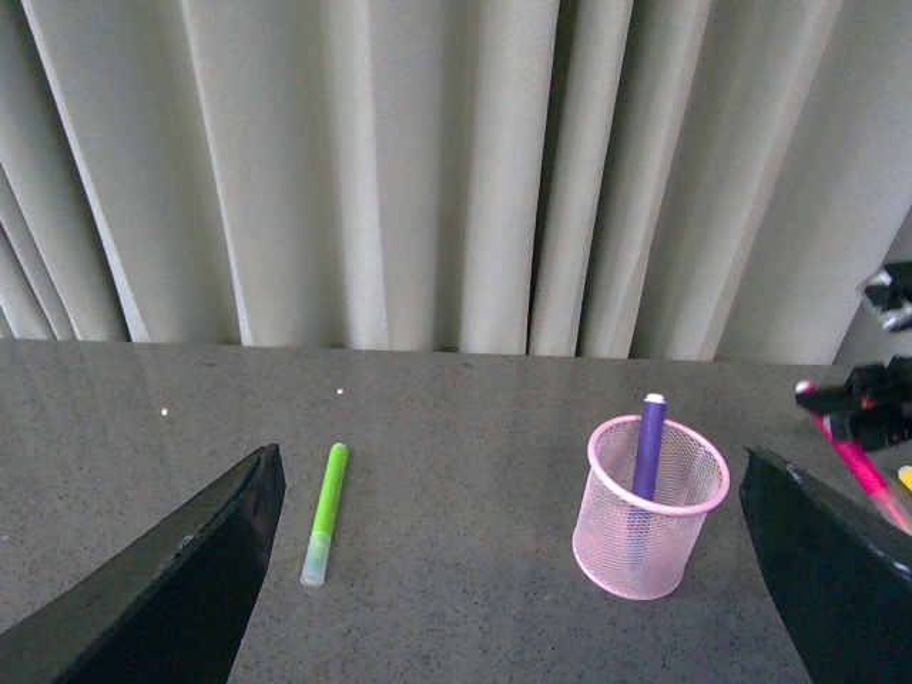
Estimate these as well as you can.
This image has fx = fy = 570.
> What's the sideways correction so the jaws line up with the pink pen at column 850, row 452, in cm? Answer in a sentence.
The off-center distance of the pink pen at column 850, row 452 from the gripper centerline is 25.9 cm right.
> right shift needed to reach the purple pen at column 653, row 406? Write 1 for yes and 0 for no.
1
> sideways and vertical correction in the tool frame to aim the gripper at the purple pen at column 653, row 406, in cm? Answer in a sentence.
The alignment correction needed for the purple pen at column 653, row 406 in gripper coordinates is 13.0 cm right and 16.3 cm down.
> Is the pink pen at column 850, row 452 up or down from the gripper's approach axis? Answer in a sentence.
In the tool frame, the vertical direction toward the pink pen at column 850, row 452 is down.
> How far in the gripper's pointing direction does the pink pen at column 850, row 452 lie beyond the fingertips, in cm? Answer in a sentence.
Along the gripper's pointing direction, the pink pen at column 850, row 452 lies ahead of the fingertips by 21.9 cm.
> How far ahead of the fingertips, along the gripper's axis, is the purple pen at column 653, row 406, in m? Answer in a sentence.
Along the tool axis, the purple pen at column 653, row 406 sits beyond the tool tip by 0.246 m.
